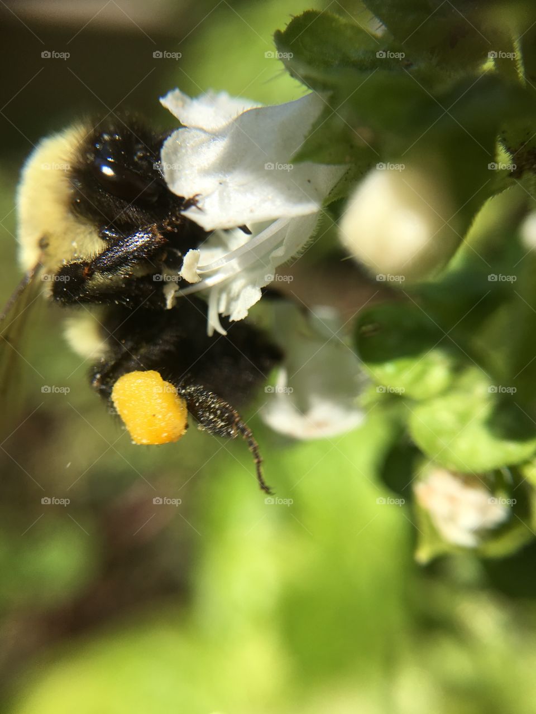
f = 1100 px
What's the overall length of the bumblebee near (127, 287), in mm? roughly 15 mm
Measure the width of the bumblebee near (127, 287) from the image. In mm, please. roughly 9 mm
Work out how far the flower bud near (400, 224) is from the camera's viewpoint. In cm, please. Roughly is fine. roughly 4 cm
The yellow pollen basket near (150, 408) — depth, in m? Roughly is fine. roughly 0.04 m
